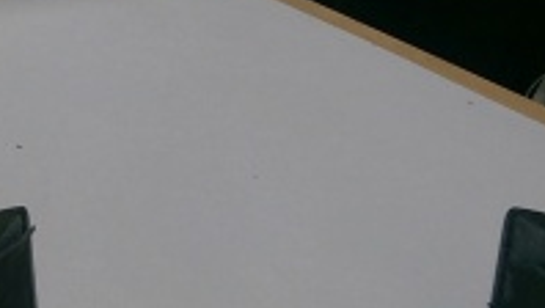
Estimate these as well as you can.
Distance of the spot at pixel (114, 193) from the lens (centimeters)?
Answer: 24.2 centimeters
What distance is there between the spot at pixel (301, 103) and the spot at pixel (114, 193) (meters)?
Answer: 0.149 meters
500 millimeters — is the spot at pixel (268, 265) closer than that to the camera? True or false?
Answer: true
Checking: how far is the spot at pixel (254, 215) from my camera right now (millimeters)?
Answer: 253 millimeters
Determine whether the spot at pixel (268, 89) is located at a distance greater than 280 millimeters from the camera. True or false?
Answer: true
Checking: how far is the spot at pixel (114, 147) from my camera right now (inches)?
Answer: 10.7 inches
